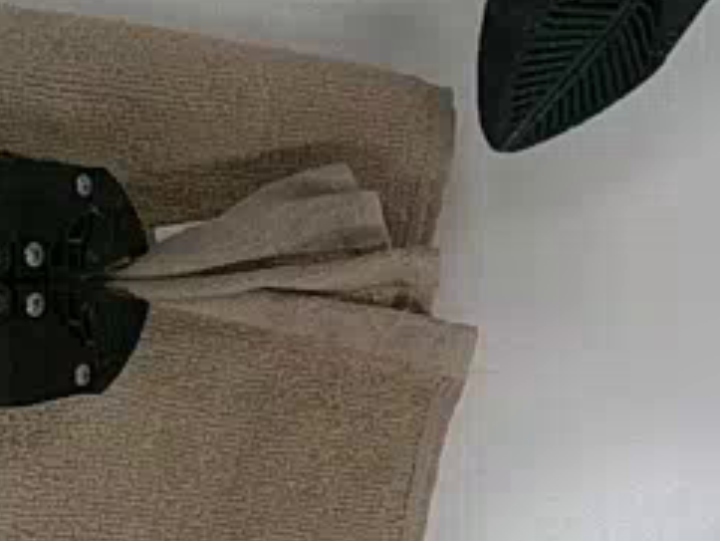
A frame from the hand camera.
Checking: how far is the spot at <619, 34> from the spot at <177, 402>? Measure in cm. A rough figure will do. Don't use digits. -> eighteen centimetres
Checking: how far is the spot at <616, 213> from the spot at <679, 312>? Measure in cm. A rough figure will do. Don't use digits. -> six centimetres
Checking: how far is the spot at <333, 150> from the spot at <246, 261>? Measure in cm. A rough figure will do. Don't use digits. -> five centimetres
Where along the depth axis is the spot at <246, 261>, counting from the camera? Measure in cm. A rough figure will do. Don't use digits. -> twenty centimetres
Would the spot at <177, 402> be more than 10 centimetres from the camera in this shot? Yes or no? -> yes
